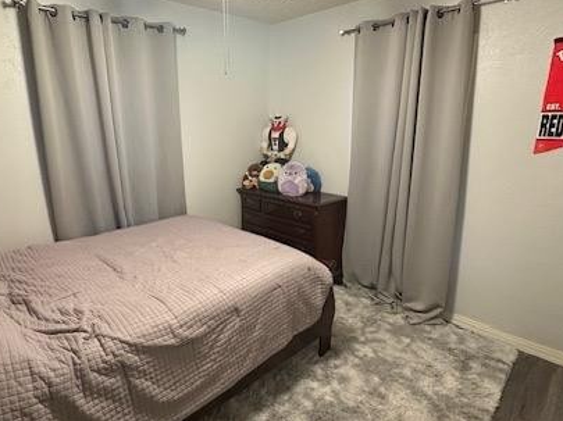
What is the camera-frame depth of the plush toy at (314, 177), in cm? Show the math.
Opposite edges: (311, 166), (318, 193)
Physical size parallel to the image plane ≈ 24.0 cm
Size in pixels = √((318 - 311)² + (193 - 166)²) = 28 px
Focal length ≈ 360 px
Distance = focal length × physical size / size in pixels = 360 × 24.0 / 28 = 308.6 cm
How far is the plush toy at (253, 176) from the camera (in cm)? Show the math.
Opposite edges: (254, 162), (248, 189)
Physical size parallel to the image plane ≈ 26.7 cm
Size in pixels = √((254 - 248)² + (189 - 162)²) = 28 px
Distance = focal length × physical size / size in pixels = 360 × 26.7 / 28 = 343.3 cm
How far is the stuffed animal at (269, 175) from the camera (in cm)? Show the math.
Opposite edges: (270, 162), (270, 192)
Physical size parallel to the image plane ≈ 26.5 cm
Size in pixels = 192 - 162 = 30 px
Distance = focal length × physical size / size in pixels = 360 × 26.5 / 30 = 318.0 cm
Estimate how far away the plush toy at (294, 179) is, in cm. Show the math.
Opposite edges: (293, 160), (293, 197)
Physical size parallel to the image plane ≈ 31.2 cm
Size in pixels = 197 - 160 = 37 px
Distance = focal length × physical size / size in pixels = 360 × 31.2 / 37 = 303.6 cm
